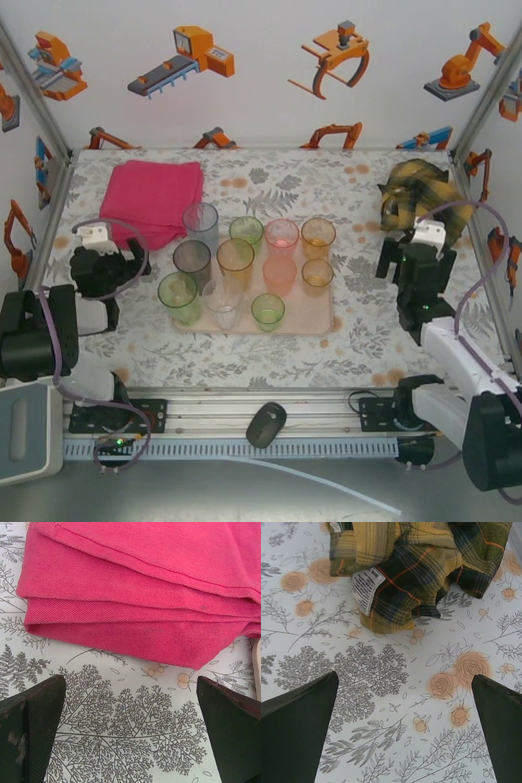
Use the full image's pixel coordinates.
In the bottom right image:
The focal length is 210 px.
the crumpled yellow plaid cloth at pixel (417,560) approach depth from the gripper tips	0.120 m.
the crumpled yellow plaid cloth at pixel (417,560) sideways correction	Right by 0.011 m.
